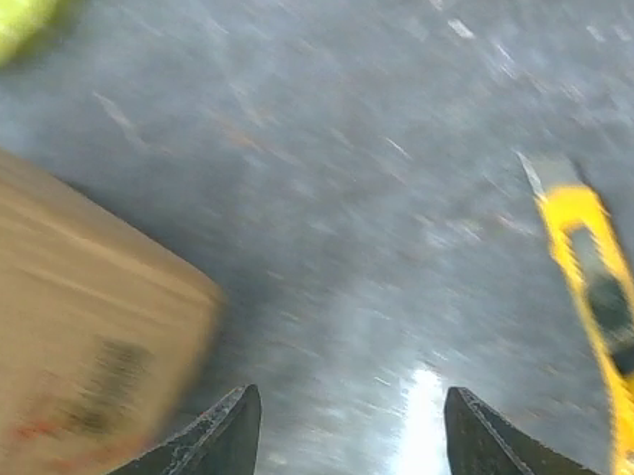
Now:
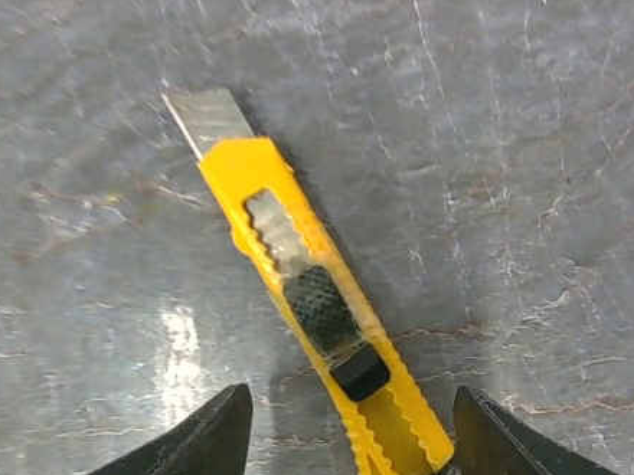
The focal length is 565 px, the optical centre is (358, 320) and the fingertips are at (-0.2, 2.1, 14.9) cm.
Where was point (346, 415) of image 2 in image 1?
[616, 389]
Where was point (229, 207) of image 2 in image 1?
[553, 233]
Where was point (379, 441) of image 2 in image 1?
out of view
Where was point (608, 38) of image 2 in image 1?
out of view
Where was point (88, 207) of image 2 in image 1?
[454, 229]
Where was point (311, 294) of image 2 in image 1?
[604, 298]
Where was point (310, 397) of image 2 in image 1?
[587, 372]
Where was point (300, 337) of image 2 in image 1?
[588, 327]
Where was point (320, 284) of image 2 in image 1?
[612, 292]
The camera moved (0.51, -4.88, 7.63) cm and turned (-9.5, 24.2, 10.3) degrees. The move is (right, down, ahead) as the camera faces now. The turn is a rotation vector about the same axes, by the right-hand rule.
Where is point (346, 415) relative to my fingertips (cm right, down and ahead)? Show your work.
Match in image 1: (616, 389)
Lens distortion: small
With the camera's turn undone = (616, 389) rotated by (9.5, -24.2, -10.3) degrees = (361, 270)
Shift in y = 270 - 415 = -145 px
Pixels from centre = 270 - 320 = -50 px
Depth = (focal length * move down - pixels from centre * move ahead) / shift = (565 * (-4.88) - (-50) * 7.63) / (-145) = (-2757.2 - (-381.5)) / (-145) = -2375.7 / (-145) = 16.4 cm
Right of the camera = (x - centre x) * depth / focal length = (346 - 358) * 16.4 / 565 = -0.3 cm
Down from the camera = (y - centre y) * depth / focal length = (415 - 320) * 16.4 / 565 = 2.8 cm
Offset = (right, down, depth) - fingertips = (-0.3, 2.8, 16.4) - (-0.2, 2.1, 14.9) = (-0.1, 0.7, 1.5) cm
Between the fingers? maybe
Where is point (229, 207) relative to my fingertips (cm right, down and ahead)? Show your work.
Match in image 1: (553, 233)
Lens distortion: small
With the camera's turn undone = (553, 233) rotated by (9.5, -24.2, -10.3) degrees = (284, 127)
Shift in y = 127 - 207 = -80 px
Pixels from centre = 127 - 320 = -193 px
Depth = (focal length * move down - pixels from centre * move ahead) / shift = (565 * (-4.88) - (-193) * 7.63) / (-80) = (-2757.2 - (-1472.59)) / (-80) = -1284.61 / (-80) = 16.1 cm
Right of the camera = (x - centre x) * depth / focal length = (229 - 358) * 16.1 / 565 = -3.7 cm
Down from the camera = (y - centre y) * depth / focal length = (207 - 320) * 16.1 / 565 = -3.2 cm
Offset = (right, down, depth) - fingertips = (-3.7, -3.2, 16.1) - (-0.2, 2.1, 14.9) = (-3.5, -5.3, 1.2) cm
Between the fingers? no
